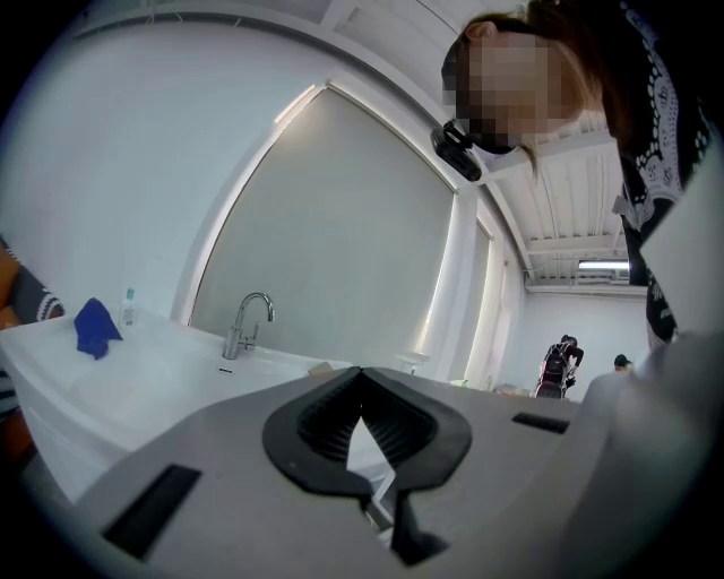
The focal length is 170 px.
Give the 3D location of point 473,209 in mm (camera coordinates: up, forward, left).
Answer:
(807, 1469, -1151)

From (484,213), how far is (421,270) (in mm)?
1344

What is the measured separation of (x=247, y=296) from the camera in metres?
0.49

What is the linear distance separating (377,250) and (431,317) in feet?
2.53

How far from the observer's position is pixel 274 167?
0.72 meters

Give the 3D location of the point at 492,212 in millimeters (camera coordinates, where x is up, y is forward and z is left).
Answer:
(958, 1716, -1646)

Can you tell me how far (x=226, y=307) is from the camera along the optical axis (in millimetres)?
651

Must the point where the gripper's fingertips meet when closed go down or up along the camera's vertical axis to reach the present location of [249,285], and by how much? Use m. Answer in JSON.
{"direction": "up", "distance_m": 0.069}

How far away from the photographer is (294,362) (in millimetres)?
628

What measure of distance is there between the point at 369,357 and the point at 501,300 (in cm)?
278.0

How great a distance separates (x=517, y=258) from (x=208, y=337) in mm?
3959

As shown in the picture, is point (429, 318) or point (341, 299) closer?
point (341, 299)

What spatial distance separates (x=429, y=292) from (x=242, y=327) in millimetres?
1306

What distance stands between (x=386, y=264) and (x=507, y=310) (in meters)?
2.70

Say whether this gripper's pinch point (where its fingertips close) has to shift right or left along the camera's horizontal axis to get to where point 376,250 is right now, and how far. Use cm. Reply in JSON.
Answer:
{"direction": "right", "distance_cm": 9.2}

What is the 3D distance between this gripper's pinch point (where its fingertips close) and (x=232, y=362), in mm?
594

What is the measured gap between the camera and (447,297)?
4.412 ft

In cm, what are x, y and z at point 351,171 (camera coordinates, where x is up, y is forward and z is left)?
(72.5, 93.4, 5.4)

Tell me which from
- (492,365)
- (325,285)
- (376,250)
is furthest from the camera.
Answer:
(492,365)

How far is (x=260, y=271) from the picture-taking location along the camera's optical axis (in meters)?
0.73

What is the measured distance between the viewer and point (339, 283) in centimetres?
94.1

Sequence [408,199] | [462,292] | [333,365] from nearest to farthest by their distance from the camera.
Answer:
[333,365] → [408,199] → [462,292]

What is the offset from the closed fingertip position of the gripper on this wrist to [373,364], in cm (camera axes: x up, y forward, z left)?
(-45.8, 98.7, -8.5)

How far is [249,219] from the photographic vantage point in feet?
2.25

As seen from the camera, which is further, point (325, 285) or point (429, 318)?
point (429, 318)

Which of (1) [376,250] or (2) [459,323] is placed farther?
(2) [459,323]

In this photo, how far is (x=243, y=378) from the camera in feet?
1.47
